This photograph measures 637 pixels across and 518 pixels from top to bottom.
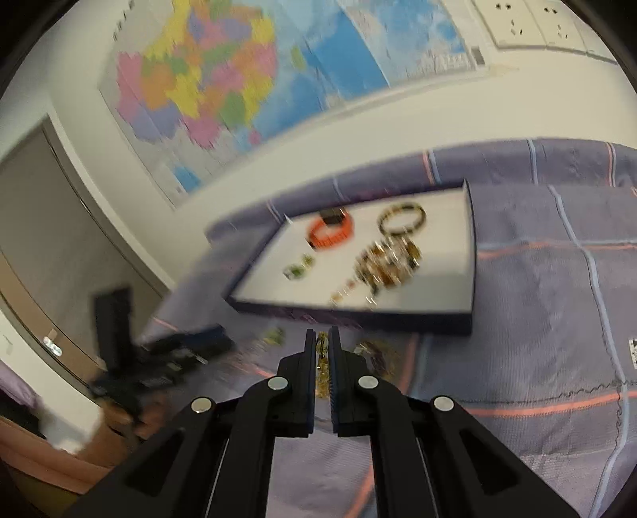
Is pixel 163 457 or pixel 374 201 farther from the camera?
pixel 374 201

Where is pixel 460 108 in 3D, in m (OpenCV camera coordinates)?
(0.199, -0.235, 0.241)

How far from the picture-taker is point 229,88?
34.4 centimetres

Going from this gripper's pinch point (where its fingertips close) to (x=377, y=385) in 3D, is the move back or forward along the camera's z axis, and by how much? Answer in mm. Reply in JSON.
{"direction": "back", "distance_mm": 53}

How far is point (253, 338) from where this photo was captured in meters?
0.278

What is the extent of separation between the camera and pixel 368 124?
325 millimetres

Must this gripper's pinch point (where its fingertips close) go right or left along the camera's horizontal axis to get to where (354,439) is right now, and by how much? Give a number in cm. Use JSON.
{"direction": "right", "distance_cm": 2.3}

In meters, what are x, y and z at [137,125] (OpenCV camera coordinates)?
(-0.559, -0.462, 0.485)

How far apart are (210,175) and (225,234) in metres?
0.175

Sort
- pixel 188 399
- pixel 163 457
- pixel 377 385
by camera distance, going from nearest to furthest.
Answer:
pixel 163 457 < pixel 377 385 < pixel 188 399

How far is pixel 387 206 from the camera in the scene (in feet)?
1.022

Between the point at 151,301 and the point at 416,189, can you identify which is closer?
the point at 416,189

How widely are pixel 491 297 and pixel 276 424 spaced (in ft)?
0.603

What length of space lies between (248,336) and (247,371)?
5.2cm

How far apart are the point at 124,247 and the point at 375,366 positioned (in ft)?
5.172

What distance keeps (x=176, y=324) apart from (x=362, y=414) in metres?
0.454

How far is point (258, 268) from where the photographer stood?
0.364 m

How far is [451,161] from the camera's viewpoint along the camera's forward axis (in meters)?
0.288

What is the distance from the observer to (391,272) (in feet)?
0.738

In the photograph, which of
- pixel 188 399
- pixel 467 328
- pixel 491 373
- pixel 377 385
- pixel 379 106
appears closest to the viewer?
pixel 377 385

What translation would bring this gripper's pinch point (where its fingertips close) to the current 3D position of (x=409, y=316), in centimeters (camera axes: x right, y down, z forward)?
(6.3, -0.8, 3.6)

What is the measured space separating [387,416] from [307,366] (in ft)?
0.131

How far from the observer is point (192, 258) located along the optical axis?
3.208ft

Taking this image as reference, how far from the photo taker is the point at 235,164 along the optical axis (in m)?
0.493

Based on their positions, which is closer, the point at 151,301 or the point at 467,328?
the point at 467,328

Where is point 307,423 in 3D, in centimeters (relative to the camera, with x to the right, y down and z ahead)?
(-0.4, 4.6, 6.6)

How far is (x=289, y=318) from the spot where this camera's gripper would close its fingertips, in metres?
0.139
